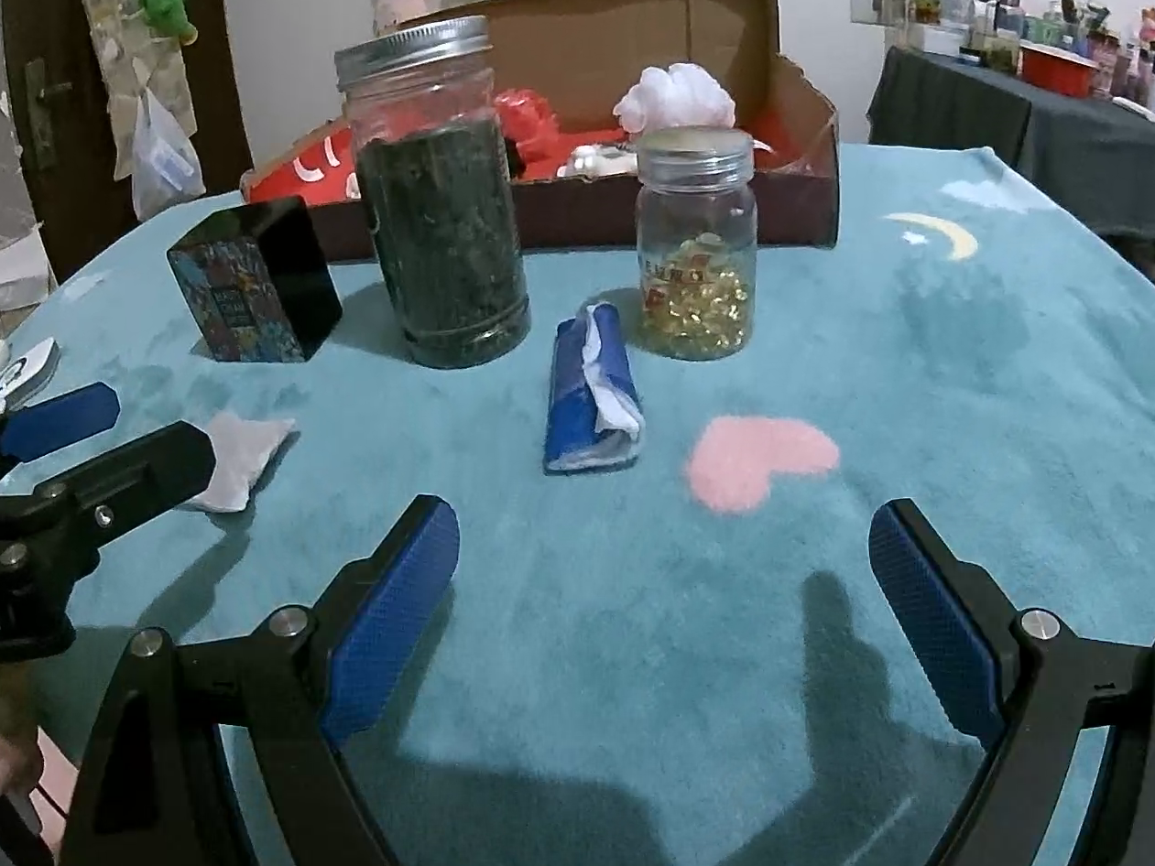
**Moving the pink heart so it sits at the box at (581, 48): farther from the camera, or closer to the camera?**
farther

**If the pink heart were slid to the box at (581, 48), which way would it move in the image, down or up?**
up

